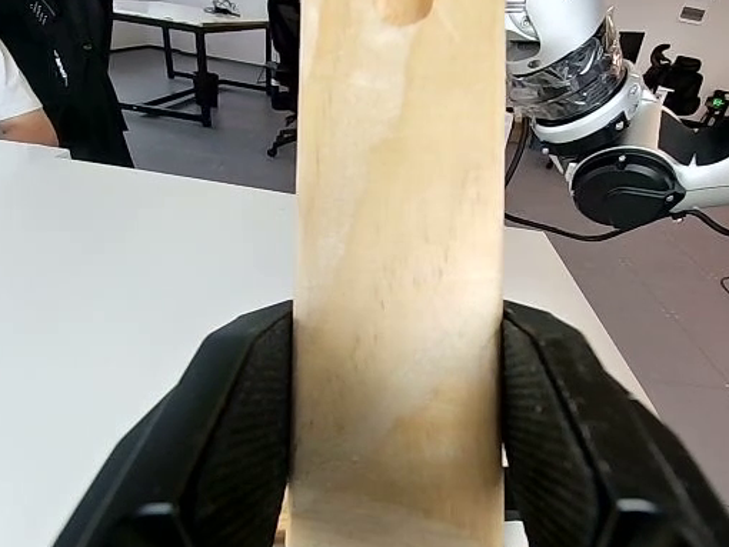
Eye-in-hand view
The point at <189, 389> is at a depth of 0.06 m.
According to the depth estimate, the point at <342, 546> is 0.08 m from the camera.
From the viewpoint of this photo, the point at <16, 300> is 0.40 m away.
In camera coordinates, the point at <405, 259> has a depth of 0.08 m.
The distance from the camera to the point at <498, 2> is 0.08 m.
